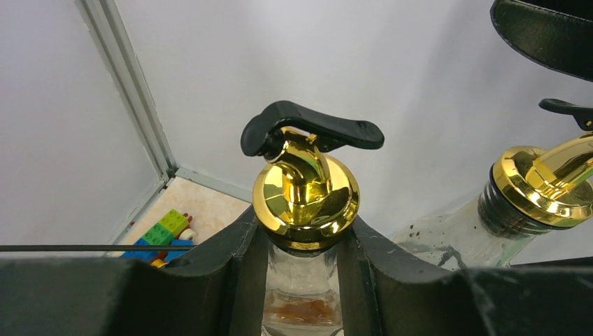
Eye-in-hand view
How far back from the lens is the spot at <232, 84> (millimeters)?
Roughly 419 millimeters from the viewpoint.
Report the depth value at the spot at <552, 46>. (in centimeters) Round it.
About 12 centimeters.
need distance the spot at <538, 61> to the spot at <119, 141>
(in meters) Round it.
About 0.55 meters, straight-line.
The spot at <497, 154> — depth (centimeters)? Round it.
I'd say 36 centimeters.
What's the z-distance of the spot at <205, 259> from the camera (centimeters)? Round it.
I'd say 8 centimeters.
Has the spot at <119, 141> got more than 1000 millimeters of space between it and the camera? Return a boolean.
False
